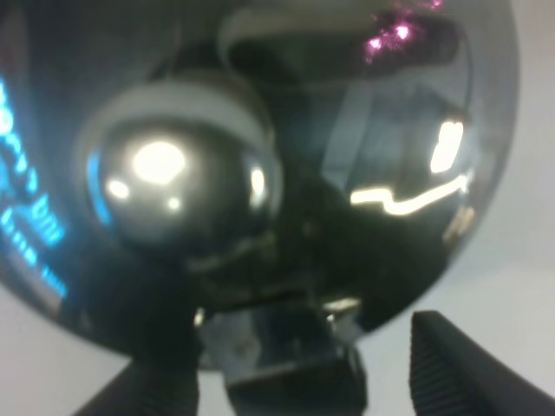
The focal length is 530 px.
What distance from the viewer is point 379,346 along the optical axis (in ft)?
0.594

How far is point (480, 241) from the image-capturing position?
6.72 inches

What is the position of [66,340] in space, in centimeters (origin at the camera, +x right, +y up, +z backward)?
(-7.5, -4.7, -18.9)

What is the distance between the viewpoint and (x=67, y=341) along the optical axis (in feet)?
0.619

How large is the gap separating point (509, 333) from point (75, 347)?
149 mm

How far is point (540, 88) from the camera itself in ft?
0.520

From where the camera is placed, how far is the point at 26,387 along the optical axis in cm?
19.4

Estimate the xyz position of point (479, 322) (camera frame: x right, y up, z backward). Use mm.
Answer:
(66, -38, -176)

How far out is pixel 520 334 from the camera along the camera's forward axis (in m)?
0.177

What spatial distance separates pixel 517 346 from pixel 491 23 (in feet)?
0.340

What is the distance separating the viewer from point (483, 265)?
0.172 meters

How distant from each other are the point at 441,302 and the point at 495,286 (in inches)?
0.70

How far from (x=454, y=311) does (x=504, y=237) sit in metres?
0.029

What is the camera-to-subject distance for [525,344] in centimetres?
17.7

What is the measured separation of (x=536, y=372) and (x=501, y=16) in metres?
0.116

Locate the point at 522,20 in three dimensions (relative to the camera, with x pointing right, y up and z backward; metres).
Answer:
(0.070, 0.055, -0.154)

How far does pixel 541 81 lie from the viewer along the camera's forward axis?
158 mm
